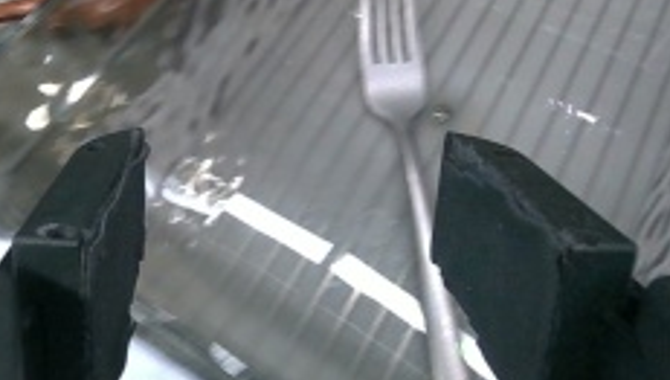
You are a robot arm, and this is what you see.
Operator: Which is further into the scene, the surface at (656, 82) or the surface at (372, 340)?
Robot: surface at (656, 82)
Operator: How far away from the viewer does the surface at (56, 59) sit in centimetres? Leave out the unit.
Robot: 18.5
Operator: How far off is the surface at (56, 59) from the surface at (253, 1) in centimetres? Leave out the unit.
Robot: 7.7
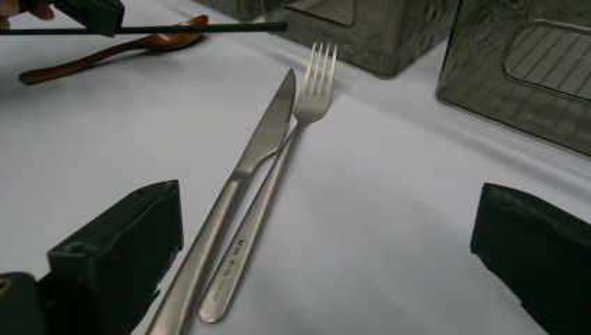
Operator: Which is further into the scene, the surface at (279, 164) or the surface at (283, 282)?
Robot: surface at (279, 164)
Operator: How far away from the viewer does the surface at (365, 253) sit in centimetres? Leave out the unit.
Robot: 14.0
Operator: How far off is the surface at (38, 120) from the surface at (283, 282) in centimetres? Leave out the unit.
Robot: 25.4
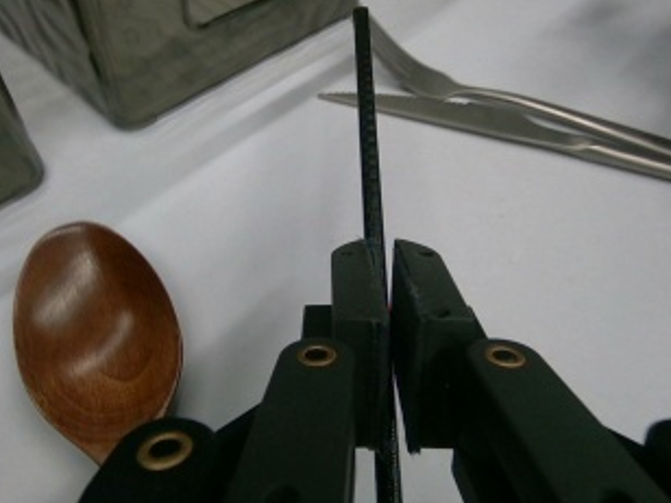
Operator: Which is further into the scene, the surface at (177, 18) or the surface at (334, 430)?
Robot: surface at (177, 18)
Operator: How far away from the viewer does the surface at (643, 325) sit in centimetres? Leave out the unit.
Robot: 17.7
Operator: How far off is the surface at (582, 99) from the surface at (643, 325) in centimetres? Leave out the unit.
Robot: 13.2
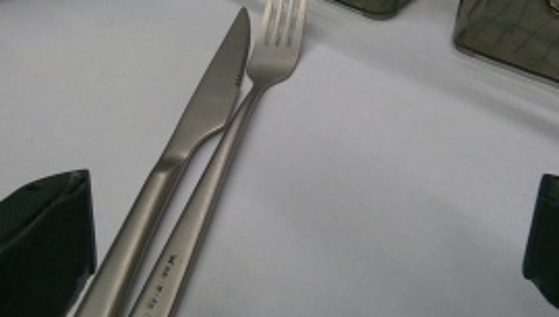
Operator: Which is further into the scene, the surface at (174, 125) or the surface at (460, 307)?
Robot: surface at (174, 125)
Operator: How far away from the viewer does the surface at (346, 245) sit in centimetres? Leave out the unit.
Robot: 15.1
Operator: How far off is the surface at (174, 125) from the surface at (25, 54) in centimetres? Leave out the unit.
Robot: 11.9
